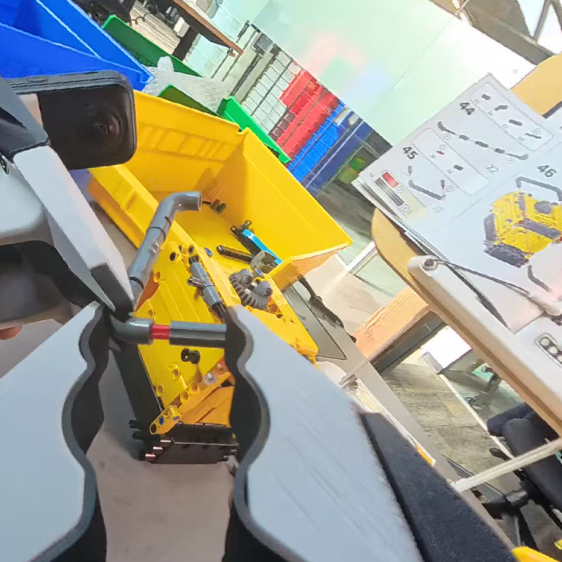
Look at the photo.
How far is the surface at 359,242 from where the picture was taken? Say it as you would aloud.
five hundred one centimetres
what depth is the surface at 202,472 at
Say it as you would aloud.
thirty centimetres
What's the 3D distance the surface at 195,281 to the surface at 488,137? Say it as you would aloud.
thirty-one centimetres
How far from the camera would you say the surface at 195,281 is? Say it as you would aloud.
twenty-six centimetres
